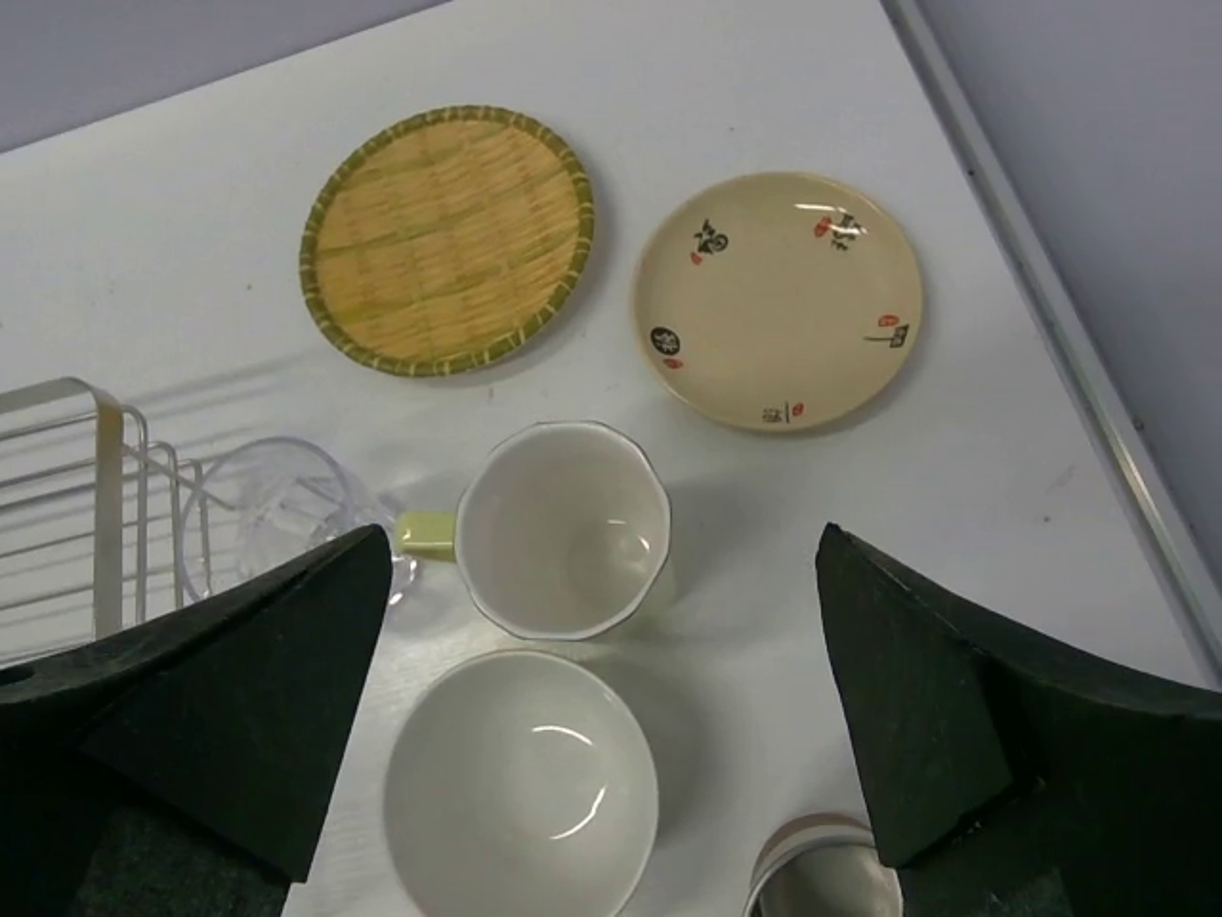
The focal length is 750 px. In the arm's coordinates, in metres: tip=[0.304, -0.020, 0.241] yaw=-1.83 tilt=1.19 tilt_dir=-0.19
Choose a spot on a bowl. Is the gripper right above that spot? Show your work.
Bowl: at (524, 778)
Where the gripper would land: (701, 636)
Offset right in the image ≈ -0.088 m
Offset up in the image ≈ -0.067 m
Image right, in the arm's axes = (cos(yaw), sin(yaw)) = (cos(-1.83), sin(-1.83)) = (-0.256, -0.967)
Image up, in the arm's axes = (-sin(yaw), cos(yaw)) = (0.967, -0.256)
Move = offset right × image right + offset up × image up = -0.088 × (-0.256, -0.967) + (-0.067) × (0.967, -0.256) = (-0.042, 0.102) m
Goal = tip + move = (0.304, -0.020) + (-0.042, 0.102) = (0.262, 0.082) m
Length of the move = √((-0.042)² + 0.102²) = 0.110 m
Lined up (within 0.02 m)? 0.110 ≥ 0.02, so no
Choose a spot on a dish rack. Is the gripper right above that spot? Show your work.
Dish rack: at (79, 482)
Where the gripper would land: (701, 636)
Offset right in the image ≈ -0.371 m
Offset up in the image ≈ 0.091 m
Image right, in the arm's axes = (cos(yaw), sin(yaw)) = (cos(-1.83), sin(-1.83)) = (-0.256, -0.967)
Image up, in the arm's axes = (-sin(yaw), cos(yaw)) = (0.967, -0.256)
Move = offset right × image right + offset up × image up = -0.371 × (-0.256, -0.967) + 0.091 × (0.967, -0.256) = (0.183, 0.335) m
Goal = tip + move = (0.304, -0.020) + (0.183, 0.335) = (0.487, 0.315) m
Length of the move = √(0.183² + 0.335²) = 0.382 m
Lined up (within 0.02 m)? 0.382 ≥ 0.02, so no
